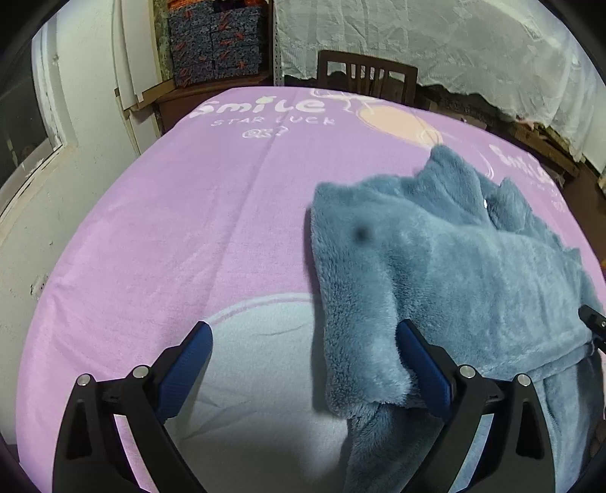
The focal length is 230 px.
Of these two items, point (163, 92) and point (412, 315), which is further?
point (163, 92)

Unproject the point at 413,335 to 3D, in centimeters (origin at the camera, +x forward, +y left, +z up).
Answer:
(9.0, -4.7, -3.3)

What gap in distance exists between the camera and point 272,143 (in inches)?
9.80

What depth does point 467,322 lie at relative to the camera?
0.094 meters

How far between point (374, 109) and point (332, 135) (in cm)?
16.6

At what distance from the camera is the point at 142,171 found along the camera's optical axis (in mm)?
219

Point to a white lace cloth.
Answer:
[455,49]

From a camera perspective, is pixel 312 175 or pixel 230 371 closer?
pixel 230 371

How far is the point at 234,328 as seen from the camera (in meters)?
0.122

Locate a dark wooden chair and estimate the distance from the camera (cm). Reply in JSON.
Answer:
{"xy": [364, 75], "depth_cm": 57.6}

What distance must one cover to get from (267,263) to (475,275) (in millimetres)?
128

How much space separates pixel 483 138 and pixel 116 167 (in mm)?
1343

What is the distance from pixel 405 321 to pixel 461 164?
0.582 ft

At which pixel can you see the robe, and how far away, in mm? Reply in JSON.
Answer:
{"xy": [447, 273], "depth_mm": 108}

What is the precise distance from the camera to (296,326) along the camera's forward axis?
125mm

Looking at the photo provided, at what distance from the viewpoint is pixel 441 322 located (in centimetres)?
9.6

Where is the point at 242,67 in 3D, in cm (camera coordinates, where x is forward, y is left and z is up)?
(81.0, 29.3, 90.7)

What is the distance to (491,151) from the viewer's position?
12.77 inches

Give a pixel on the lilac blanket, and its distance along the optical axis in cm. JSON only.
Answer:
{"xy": [196, 212], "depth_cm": 17.5}

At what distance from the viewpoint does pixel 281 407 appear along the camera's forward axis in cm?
9.8

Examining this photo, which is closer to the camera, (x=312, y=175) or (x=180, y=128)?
(x=312, y=175)
